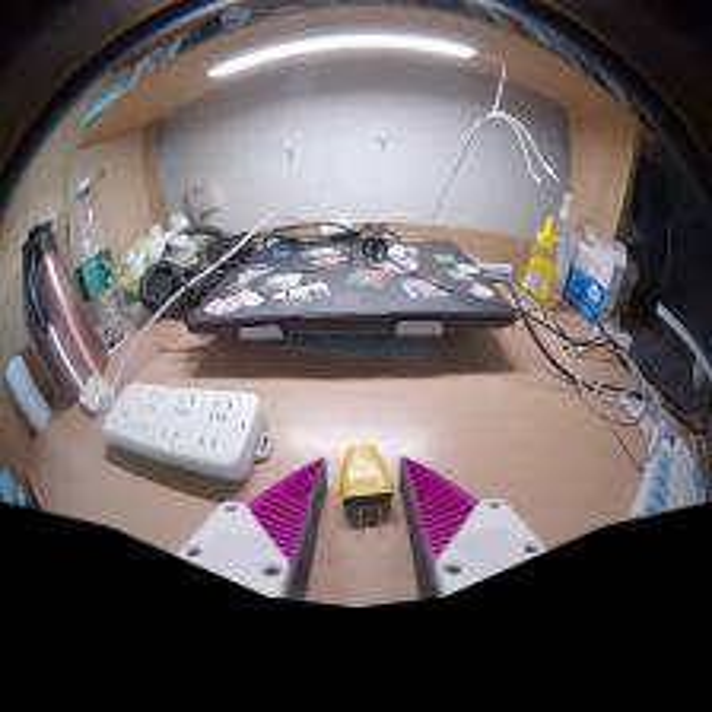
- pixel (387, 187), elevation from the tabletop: 13.0 cm
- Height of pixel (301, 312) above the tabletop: 6.0 cm
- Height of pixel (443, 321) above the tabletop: 5.1 cm
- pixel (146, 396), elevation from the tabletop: 3.0 cm
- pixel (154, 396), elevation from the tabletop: 3.0 cm
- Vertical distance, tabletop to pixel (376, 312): 5.9 cm
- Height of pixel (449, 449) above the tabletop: 0.0 cm
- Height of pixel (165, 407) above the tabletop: 3.1 cm
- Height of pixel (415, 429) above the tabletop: 0.0 cm
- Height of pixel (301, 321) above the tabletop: 5.4 cm
